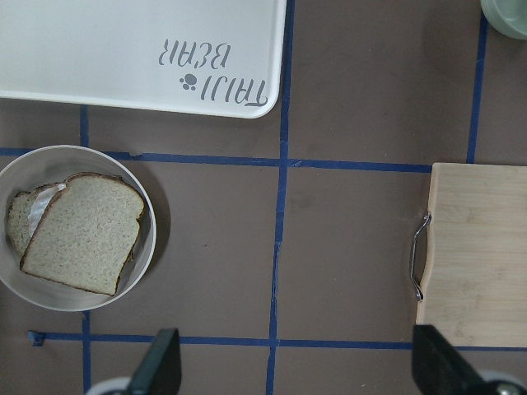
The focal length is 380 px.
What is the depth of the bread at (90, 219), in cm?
44.3
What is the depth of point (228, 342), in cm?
50.6
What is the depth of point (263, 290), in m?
0.498
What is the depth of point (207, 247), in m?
0.488
